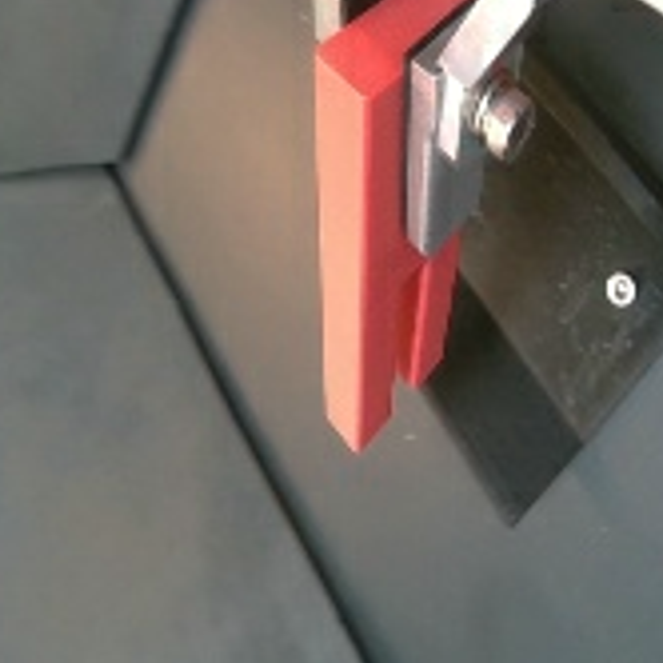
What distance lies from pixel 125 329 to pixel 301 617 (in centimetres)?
16.9

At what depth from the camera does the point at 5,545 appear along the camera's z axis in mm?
357

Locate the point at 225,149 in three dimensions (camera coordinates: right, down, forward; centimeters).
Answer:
(-6.1, -8.0, 36.7)

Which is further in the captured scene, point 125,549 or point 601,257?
point 125,549

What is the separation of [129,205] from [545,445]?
30.2 centimetres

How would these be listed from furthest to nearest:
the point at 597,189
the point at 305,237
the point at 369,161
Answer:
1. the point at 305,237
2. the point at 597,189
3. the point at 369,161

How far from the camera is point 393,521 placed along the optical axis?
0.317 metres

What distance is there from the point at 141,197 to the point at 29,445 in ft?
0.438

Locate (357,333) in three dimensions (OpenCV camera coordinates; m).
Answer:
(0.006, 0.000, 0.148)

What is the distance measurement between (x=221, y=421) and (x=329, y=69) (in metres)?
0.276

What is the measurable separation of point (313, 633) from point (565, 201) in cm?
20.7

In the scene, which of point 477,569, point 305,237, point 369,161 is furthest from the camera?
point 305,237

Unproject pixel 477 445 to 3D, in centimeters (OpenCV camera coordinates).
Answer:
(5.8, 3.4, 24.6)

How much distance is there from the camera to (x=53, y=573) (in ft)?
1.148

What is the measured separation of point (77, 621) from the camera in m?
0.342

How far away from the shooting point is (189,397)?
37.6 cm

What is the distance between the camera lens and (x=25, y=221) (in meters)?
0.422

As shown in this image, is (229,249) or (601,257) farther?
(229,249)

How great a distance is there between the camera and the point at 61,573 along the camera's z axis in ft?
1.147

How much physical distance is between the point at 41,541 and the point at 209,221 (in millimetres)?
163

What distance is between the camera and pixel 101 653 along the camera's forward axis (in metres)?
0.336

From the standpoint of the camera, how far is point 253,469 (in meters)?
0.360
